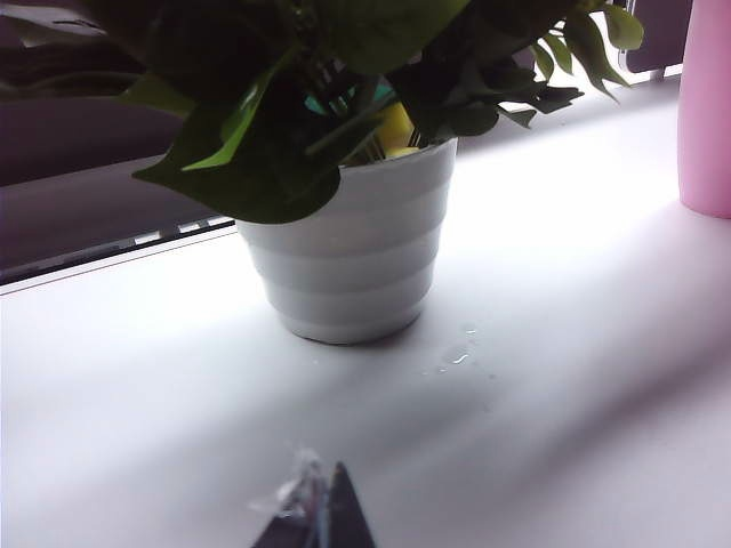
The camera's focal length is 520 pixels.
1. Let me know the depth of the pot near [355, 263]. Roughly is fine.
0.30 m.
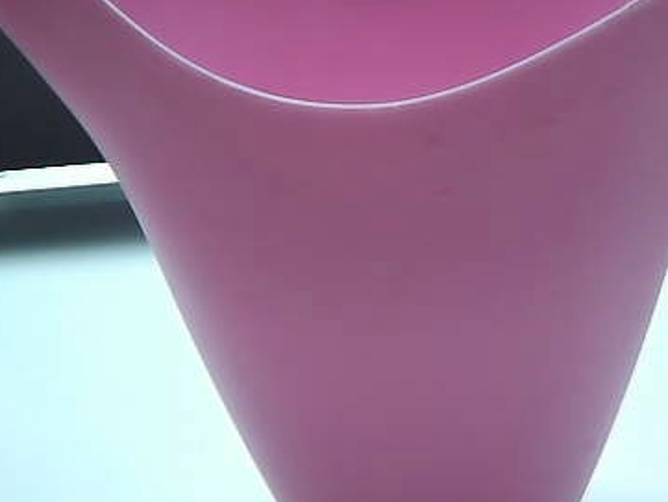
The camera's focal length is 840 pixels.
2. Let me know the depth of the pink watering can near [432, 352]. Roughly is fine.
0.20 m.
